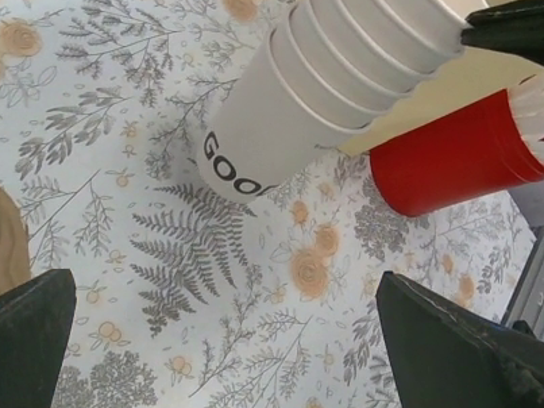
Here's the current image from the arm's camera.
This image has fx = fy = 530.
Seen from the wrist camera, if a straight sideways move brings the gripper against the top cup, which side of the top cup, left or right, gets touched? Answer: left
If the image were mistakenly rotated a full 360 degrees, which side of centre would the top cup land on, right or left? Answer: right
